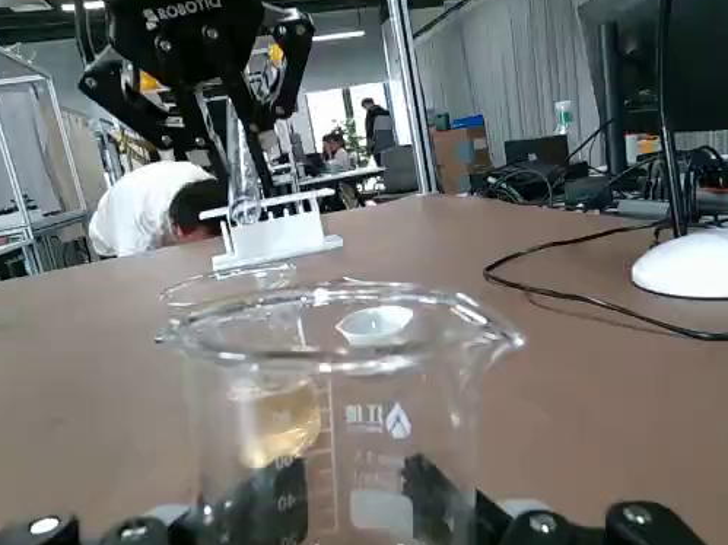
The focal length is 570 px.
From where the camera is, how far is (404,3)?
140.8 centimetres

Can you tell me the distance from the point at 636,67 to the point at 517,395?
103.7cm

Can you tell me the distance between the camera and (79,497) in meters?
0.320

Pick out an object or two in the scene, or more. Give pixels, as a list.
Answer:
- clear beaker [339, 375]

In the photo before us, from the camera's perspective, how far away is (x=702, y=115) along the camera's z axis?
3.240 ft

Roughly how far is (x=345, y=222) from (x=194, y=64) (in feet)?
2.998

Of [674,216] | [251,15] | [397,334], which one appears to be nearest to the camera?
[397,334]

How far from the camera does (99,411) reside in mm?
440

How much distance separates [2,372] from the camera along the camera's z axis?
590mm

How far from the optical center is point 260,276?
33.12 inches

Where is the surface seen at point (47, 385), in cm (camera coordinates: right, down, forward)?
(-28.6, 10.2, 52.6)

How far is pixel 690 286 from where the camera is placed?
439 mm

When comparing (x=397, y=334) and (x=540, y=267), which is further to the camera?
(x=540, y=267)

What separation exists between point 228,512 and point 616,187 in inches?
41.84

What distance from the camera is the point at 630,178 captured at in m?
1.079

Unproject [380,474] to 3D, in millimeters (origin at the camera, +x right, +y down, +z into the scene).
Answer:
(4, 43, 122)

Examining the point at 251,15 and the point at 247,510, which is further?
the point at 251,15

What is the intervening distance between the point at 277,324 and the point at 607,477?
0.175 m
